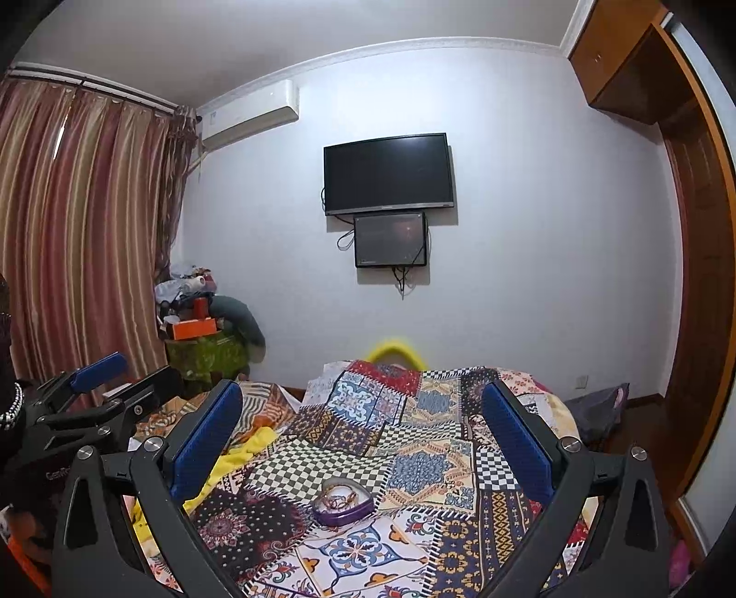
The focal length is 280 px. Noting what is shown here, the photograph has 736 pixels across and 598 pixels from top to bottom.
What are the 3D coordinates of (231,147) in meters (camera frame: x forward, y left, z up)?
(1.782, 0.969, 1.200)

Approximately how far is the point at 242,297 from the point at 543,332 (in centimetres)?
193.9

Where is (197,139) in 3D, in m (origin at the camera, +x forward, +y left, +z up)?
(1.840, 1.376, 1.410)

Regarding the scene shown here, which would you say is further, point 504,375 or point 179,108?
point 179,108

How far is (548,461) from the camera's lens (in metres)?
0.066

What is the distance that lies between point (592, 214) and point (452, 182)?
2.876ft

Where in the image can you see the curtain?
(83, 239)

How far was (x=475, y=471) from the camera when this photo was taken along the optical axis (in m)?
0.440

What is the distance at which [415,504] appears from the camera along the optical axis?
36.0 cm

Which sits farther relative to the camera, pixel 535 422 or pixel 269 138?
pixel 269 138

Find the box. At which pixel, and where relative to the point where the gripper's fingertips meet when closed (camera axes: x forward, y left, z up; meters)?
[342,501], offset (0.257, 0.026, -0.287)

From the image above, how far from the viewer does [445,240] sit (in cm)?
145.6

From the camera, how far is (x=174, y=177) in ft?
5.764

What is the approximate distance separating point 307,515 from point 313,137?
1.886m

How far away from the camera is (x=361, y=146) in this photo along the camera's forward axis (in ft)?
4.763

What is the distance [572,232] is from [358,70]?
168.2cm

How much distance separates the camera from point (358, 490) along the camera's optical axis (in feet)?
1.365

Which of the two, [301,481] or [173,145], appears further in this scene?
[173,145]

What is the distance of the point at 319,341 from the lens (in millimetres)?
1749

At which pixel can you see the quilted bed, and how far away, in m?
(414, 465), 0.492 m
